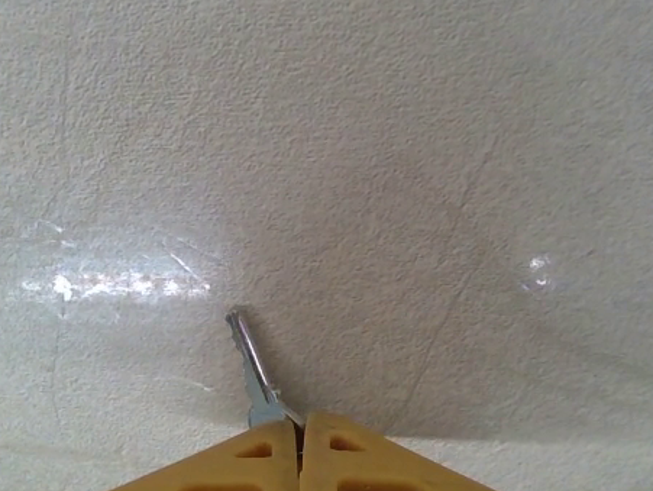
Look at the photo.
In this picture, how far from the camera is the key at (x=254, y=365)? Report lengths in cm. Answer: 9.4
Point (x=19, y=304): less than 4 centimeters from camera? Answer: no
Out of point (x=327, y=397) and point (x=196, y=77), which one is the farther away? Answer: point (x=327, y=397)
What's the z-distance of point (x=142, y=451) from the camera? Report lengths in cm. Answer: 10.5
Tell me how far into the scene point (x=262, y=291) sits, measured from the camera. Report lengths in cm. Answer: 8.8
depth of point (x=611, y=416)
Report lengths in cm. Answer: 9.4
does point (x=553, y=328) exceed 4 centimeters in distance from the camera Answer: yes
